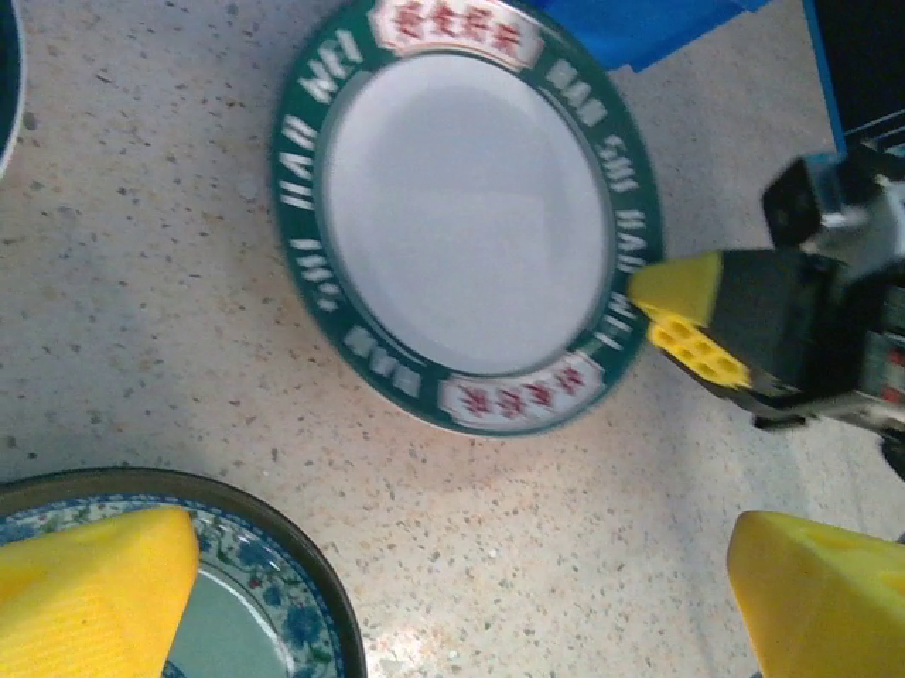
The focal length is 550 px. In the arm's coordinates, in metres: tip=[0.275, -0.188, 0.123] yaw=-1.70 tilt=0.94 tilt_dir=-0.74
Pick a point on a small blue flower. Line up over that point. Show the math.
Small blue flower: pixel (303, 625)
Going straight down, the gripper lands at: (268, 512)
Gap right in the image ≈ 0.017 m
Gap up in the image ≈ -0.035 m
Image right, in the arm's axes = (cos(yaw), sin(yaw)) = (cos(-1.70), sin(-1.70)) = (-0.129, -0.992)
Image up, in the arm's axes = (-sin(yaw), cos(yaw)) = (0.992, -0.129)
Move = gap right × image right + gap up × image up = 0.017 × (-0.129, -0.992) + (-0.035) × (0.992, -0.129) = (-0.037, -0.012) m
New position = tip + move = (0.275, -0.188) + (-0.037, -0.012) = (0.238, -0.200) m
Length of the move = √((-0.037)² + (-0.012)²) = 0.039 m
Lined up already (within 0.02 m)? 0.039 ≥ 0.02, so no
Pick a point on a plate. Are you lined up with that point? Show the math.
Plate: pixel (467, 191)
Going straight down, the gripper lands at: (268, 512)
Gap right in the image ≈ 0.071 m
Gap up in the image ≈ 0.128 m
Image right, in the arm's axes = (cos(yaw), sin(yaw)) = (cos(-1.70), sin(-1.70)) = (-0.129, -0.992)
Image up, in the arm's axes = (-sin(yaw), cos(yaw)) = (0.992, -0.129)
Move = gap right × image right + gap up × image up = 0.071 × (-0.129, -0.992) + 0.128 × (0.992, -0.129) = (0.118, -0.087) m
New position = tip + move = (0.275, -0.188) + (0.118, -0.087) = (0.393, -0.275) m
Length of the move = √(0.118² + (-0.087)²) = 0.147 m
Lined up (within 0.02 m)? 0.147 ≥ 0.02, so no
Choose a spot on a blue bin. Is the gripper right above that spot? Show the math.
Blue bin: pixel (637, 31)
Going straight down, the gripper lands at: (268, 512)
Gap right in the image ≈ 0.171 m
Gap up in the image ≈ 0.250 m
Image right, in the arm's axes = (cos(yaw), sin(yaw)) = (cos(-1.70), sin(-1.70)) = (-0.129, -0.992)
Image up, in the arm's axes = (-sin(yaw), cos(yaw)) = (0.992, -0.129)
Move = gap right × image right + gap up × image up = 0.171 × (-0.129, -0.992) + 0.250 × (0.992, -0.129) = (0.226, -0.202) m
New position = tip + move = (0.275, -0.188) + (0.226, -0.202) = (0.501, -0.390) m
Length of the move = √(0.226² + (-0.202)²) = 0.303 m
Lined up (within 0.02 m)? 0.303 ≥ 0.02, so no
